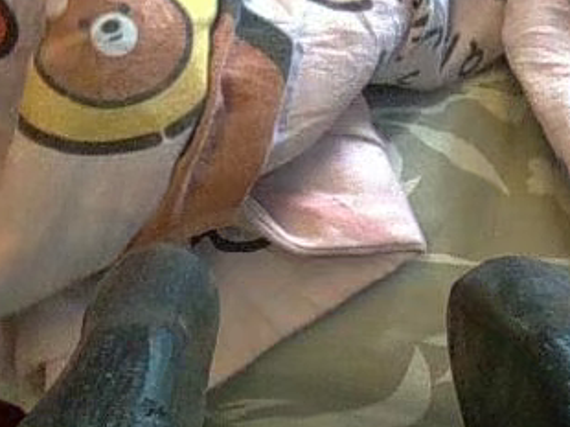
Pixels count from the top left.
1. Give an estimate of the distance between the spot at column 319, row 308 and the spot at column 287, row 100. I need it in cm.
7.9 centimeters.
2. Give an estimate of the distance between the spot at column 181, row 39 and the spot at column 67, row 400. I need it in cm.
16.7 centimeters.
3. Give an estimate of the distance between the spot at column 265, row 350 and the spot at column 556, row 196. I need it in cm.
12.3 centimeters.
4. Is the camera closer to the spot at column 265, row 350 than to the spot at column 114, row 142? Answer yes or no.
No.
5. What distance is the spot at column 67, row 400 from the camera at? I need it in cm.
6.3 centimeters.
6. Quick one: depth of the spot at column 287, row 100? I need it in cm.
23.9 centimeters.
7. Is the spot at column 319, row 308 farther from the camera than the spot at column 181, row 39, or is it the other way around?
The spot at column 319, row 308.
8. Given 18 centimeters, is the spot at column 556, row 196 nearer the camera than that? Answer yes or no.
No.
